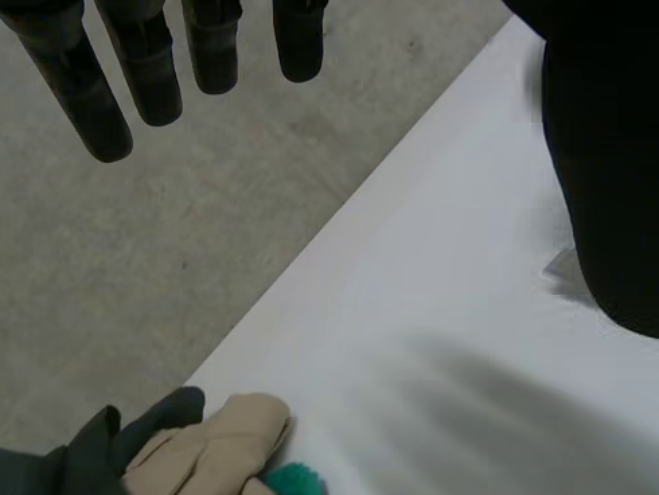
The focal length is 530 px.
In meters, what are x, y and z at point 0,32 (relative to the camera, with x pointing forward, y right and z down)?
(0.569, -0.354, -0.231)

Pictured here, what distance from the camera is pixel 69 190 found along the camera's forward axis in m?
0.604

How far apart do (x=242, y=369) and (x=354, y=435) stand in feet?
0.815

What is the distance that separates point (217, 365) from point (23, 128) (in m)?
0.344

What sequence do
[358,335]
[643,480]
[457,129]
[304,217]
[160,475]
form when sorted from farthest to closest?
[304,217] > [457,129] > [358,335] > [160,475] > [643,480]

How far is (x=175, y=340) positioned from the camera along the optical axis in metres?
0.660

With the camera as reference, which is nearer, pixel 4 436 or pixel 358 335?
pixel 358 335

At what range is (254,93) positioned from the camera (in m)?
0.663

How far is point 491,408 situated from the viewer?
0.256 m

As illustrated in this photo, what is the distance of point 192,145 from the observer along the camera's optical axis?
0.645 meters

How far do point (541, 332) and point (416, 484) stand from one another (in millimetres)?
99

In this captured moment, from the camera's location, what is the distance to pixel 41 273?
60.2cm

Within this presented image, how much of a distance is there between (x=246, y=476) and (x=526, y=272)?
0.664ft

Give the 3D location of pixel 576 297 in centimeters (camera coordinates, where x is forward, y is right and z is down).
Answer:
(26.9, 12.5, 2.6)

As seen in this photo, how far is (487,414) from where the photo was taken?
0.838 feet

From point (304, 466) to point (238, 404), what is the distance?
0.073 metres

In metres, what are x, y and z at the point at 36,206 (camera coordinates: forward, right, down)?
(0.595, -0.333, -0.047)

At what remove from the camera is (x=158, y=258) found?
2.112 feet

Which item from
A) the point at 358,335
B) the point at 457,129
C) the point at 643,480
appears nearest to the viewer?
the point at 643,480

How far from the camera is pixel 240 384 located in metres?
0.517

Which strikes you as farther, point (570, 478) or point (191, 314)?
point (191, 314)

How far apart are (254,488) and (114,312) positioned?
418 mm
